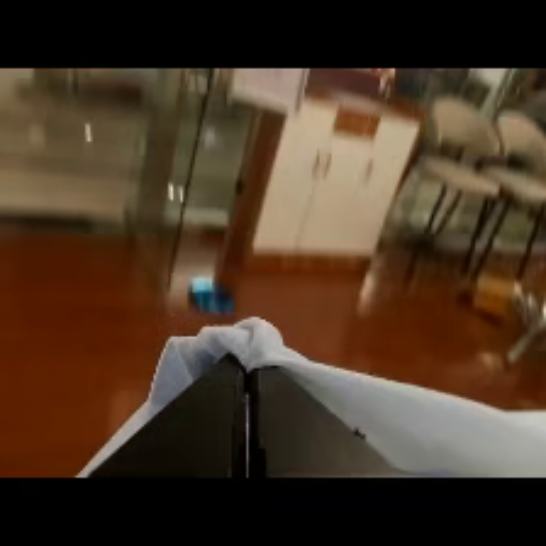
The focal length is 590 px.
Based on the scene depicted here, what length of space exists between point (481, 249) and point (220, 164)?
3.755ft

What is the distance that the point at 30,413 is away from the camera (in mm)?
922

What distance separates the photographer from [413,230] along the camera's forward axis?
7.408 feet

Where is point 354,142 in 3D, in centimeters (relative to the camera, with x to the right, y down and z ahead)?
(31.0, -43.4, 181.4)

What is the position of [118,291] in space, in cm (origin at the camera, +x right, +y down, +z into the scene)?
(-29.5, 1.9, 127.1)

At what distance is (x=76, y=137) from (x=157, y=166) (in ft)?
0.791

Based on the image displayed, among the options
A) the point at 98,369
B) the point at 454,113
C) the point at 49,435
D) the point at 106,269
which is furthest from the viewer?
the point at 454,113

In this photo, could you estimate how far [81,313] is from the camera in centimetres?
117.1

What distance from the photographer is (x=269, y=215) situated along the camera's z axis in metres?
1.760

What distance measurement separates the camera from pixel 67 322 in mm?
1131

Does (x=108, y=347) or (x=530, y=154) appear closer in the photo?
(x=108, y=347)

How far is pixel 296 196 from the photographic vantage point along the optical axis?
1.787 m

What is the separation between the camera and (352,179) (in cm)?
187.6

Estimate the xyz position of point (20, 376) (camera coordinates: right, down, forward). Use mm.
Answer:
(-393, 158, 983)

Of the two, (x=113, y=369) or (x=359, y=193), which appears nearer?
(x=113, y=369)

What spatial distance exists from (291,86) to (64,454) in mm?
1017

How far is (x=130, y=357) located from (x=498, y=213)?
166.9 cm

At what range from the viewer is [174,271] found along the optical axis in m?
1.407

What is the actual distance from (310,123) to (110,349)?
0.939 meters

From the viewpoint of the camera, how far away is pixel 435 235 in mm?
2269

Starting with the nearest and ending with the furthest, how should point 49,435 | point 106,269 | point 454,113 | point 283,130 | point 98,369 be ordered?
1. point 49,435
2. point 98,369
3. point 106,269
4. point 283,130
5. point 454,113

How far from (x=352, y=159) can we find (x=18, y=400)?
1271mm

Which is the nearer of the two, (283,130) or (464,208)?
(283,130)
